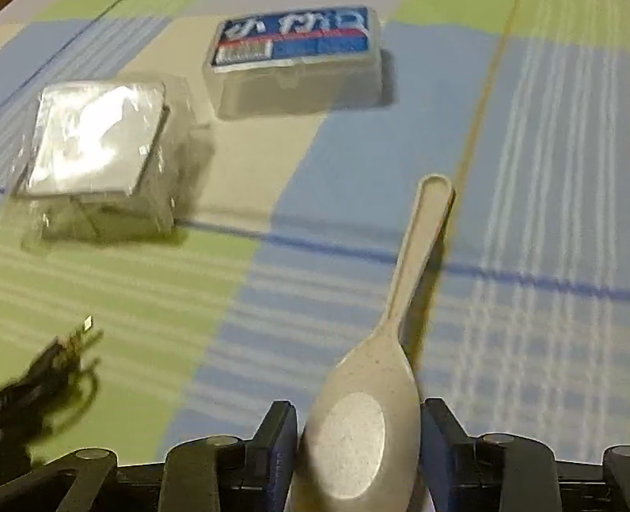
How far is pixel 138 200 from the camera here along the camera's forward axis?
0.226m

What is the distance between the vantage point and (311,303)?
208 millimetres

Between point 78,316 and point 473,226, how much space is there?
15.7cm

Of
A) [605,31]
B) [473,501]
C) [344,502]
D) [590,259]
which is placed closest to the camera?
[473,501]

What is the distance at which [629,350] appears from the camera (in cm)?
17.7

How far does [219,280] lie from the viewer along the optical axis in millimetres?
221

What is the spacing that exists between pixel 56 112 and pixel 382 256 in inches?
6.18

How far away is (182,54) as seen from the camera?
0.335 metres

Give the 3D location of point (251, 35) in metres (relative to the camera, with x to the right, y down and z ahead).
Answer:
(-0.032, -0.108, 0.277)

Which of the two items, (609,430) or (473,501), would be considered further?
(609,430)

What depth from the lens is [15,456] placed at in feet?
0.584

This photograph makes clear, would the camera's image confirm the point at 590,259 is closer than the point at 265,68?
Yes

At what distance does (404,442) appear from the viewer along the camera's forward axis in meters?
0.133

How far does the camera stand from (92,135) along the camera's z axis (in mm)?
237

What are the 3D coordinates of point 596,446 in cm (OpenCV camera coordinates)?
(8.4, 5.8, 15.8)

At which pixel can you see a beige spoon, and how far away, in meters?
(368, 438), 0.132 meters

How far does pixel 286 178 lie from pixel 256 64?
0.059 metres

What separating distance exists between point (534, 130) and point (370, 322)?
125 mm
